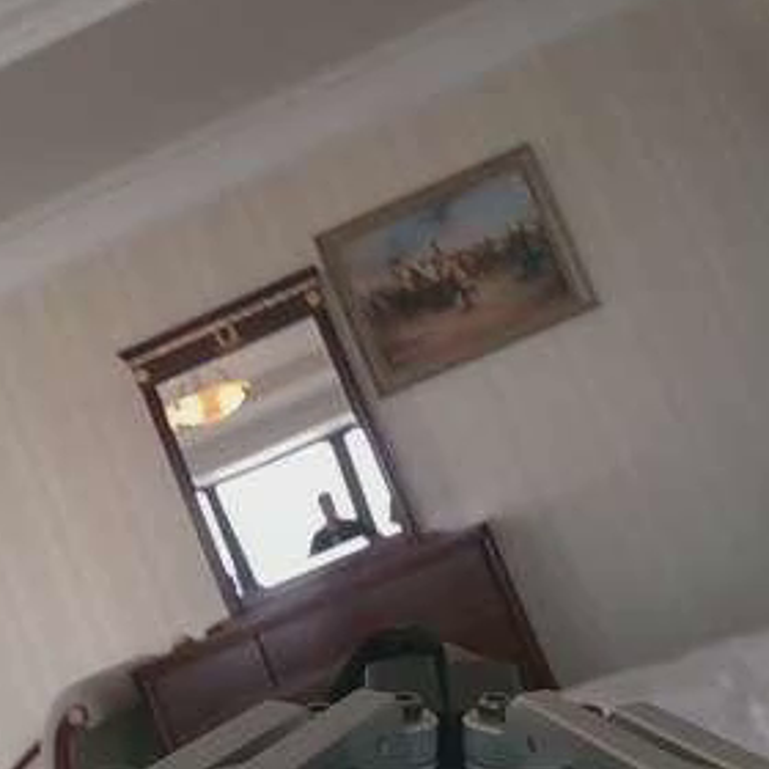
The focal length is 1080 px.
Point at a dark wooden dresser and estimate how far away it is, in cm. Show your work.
Location: (440, 580)
Endpoints: (141, 665), (521, 604)
Size in the image = sqrt((521 - 141)**2 + (665 - 604)**2) = 385 px
True size ~ 112.6 cm
Depth = focal length * true size / size in the image = 1080 * 112.6 / 385 = 315.9 cm
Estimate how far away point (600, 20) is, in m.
3.606
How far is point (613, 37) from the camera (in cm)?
359.5
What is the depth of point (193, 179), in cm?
373.9
